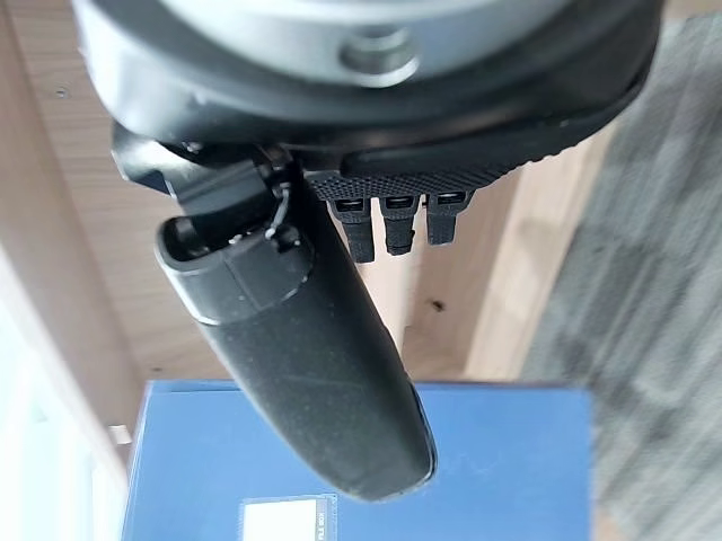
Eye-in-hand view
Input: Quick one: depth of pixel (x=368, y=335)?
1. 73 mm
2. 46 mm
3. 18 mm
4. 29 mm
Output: 1.
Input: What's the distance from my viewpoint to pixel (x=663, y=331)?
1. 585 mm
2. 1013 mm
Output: 1.
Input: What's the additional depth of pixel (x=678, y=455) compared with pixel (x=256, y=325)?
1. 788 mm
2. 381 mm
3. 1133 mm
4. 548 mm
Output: 4.
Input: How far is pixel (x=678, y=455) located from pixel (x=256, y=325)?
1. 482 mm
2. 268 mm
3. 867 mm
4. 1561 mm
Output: 3.
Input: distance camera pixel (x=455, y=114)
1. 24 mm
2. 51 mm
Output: 2.
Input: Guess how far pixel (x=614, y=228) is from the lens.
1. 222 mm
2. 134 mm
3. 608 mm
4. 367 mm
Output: 3.
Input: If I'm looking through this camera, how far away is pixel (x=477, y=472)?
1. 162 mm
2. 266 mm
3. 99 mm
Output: 2.
